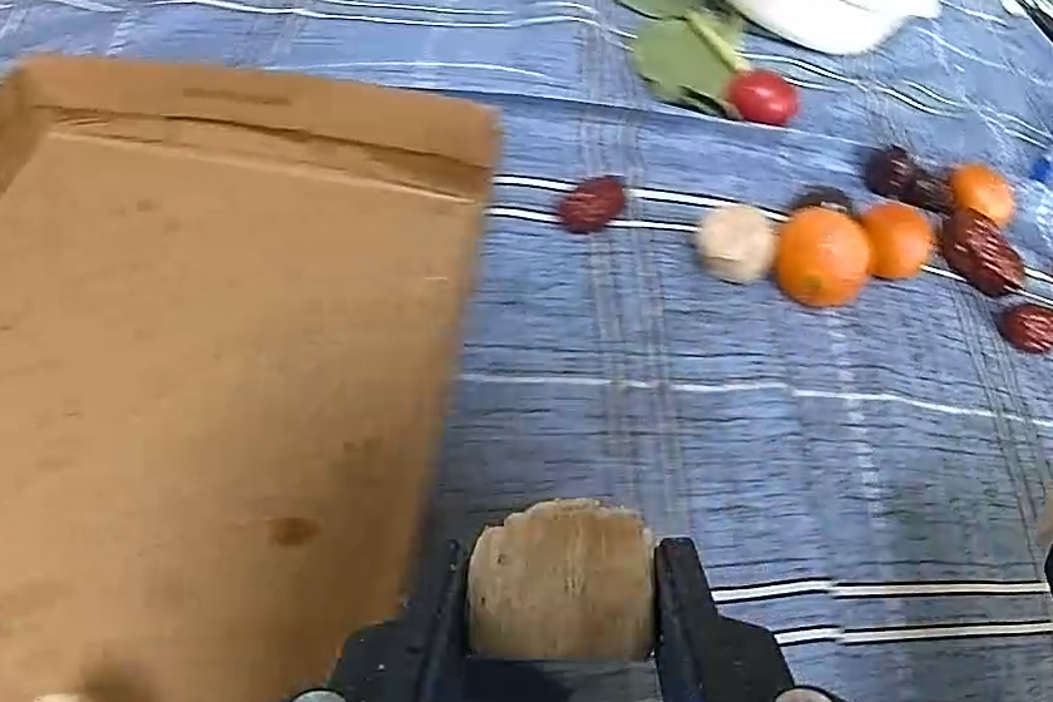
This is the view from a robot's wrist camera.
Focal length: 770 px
<question>Scanning sideways across the image, starting from which edge, left or right, would the white bowl at (846, 9) turn up later?</question>
<answer>left</answer>
<question>I want a half-size crop that excludes the part of the white bowl at (846, 9). Which half do I discard, right or left?</question>
<answer>right</answer>
<question>Drag the cardboard tray at (100, 423) horizontally toward the nearest side edge of the frame. Which of its sides is at the back, left or right?</question>
<answer>right</answer>
